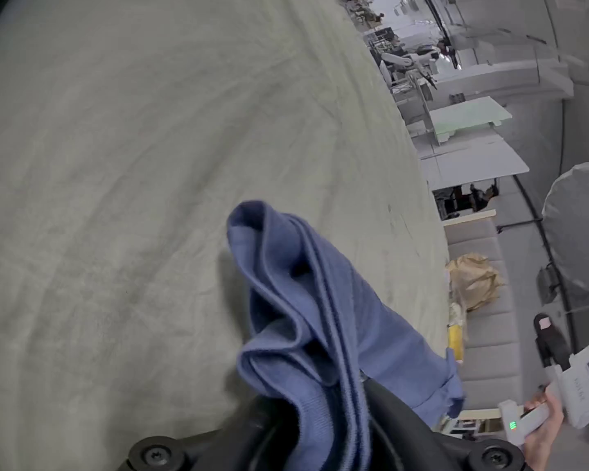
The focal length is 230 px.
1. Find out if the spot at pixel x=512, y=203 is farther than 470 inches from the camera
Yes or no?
No.
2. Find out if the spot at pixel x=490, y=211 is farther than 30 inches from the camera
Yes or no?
Yes.
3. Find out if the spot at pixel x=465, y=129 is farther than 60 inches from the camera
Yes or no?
Yes.
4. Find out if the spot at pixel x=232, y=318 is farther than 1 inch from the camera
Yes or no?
Yes.
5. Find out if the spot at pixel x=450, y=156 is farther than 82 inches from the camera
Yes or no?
Yes.
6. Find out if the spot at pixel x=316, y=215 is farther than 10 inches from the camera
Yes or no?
No.
